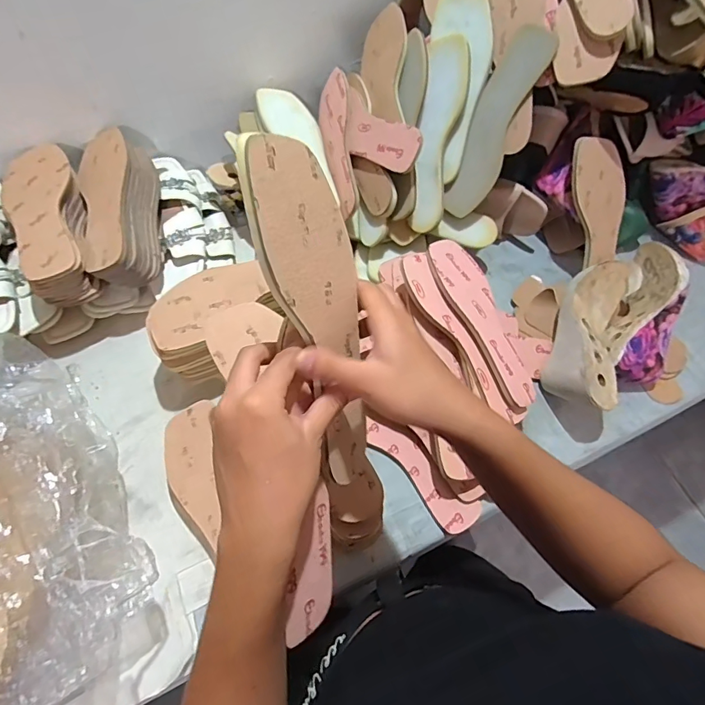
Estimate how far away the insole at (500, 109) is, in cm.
60.6
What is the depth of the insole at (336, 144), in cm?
66.9
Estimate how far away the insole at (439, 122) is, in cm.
61.3
